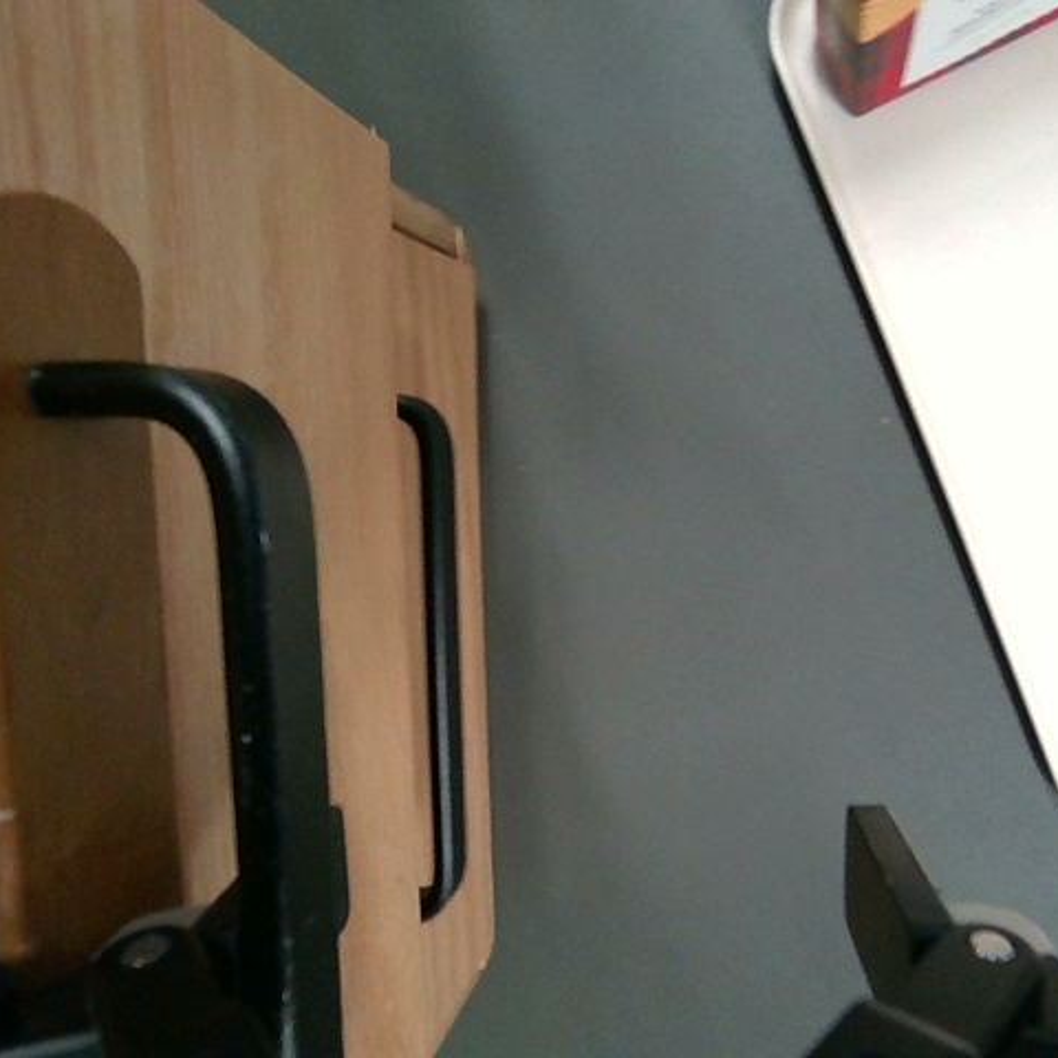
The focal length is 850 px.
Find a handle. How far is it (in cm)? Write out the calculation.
Position in the image: (426, 424)
Opposite edges: (424, 401), (448, 903)
Size in the image = √((448 - 424)² + (903 - 401)²) = 503 px
True size ≈ 15.7 cm
Distance = focal length × true size / size in the image = 850 × 15.7 / 503 = 26.5 cm
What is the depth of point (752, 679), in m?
0.38
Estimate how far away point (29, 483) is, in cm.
12.2
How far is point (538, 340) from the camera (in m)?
0.37
